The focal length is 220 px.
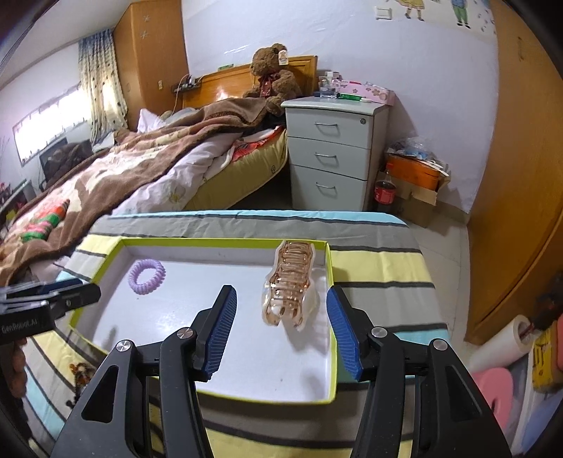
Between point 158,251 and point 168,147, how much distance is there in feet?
2.658

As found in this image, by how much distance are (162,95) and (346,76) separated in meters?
1.679

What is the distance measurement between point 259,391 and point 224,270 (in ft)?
0.447

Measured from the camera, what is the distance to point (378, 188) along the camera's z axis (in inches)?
35.95

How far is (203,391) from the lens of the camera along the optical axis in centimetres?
11.4

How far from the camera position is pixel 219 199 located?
0.790 metres

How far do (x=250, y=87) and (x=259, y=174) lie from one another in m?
0.898

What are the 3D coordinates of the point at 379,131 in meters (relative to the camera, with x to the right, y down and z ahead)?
(0.434, -0.459, 0.792)

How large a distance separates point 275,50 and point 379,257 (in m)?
1.151

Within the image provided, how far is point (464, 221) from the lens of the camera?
0.967m

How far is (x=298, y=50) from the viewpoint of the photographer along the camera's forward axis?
989 mm

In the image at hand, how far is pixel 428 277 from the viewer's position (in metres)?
0.202

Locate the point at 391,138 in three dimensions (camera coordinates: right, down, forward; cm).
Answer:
(63.2, -55.8, 102.0)

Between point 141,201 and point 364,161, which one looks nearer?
point 141,201

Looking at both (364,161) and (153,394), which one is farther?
(364,161)

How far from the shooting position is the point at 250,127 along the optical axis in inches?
35.56

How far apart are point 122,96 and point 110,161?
1.503 meters

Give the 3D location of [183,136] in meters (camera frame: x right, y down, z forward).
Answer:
(-0.487, -0.509, 0.941)

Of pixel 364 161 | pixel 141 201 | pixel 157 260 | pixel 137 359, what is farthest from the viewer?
pixel 364 161

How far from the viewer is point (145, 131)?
1433 mm

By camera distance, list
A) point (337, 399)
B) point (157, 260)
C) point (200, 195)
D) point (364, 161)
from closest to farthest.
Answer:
point (337, 399), point (157, 260), point (200, 195), point (364, 161)

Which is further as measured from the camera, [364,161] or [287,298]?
[364,161]

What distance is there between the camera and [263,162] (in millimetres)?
898
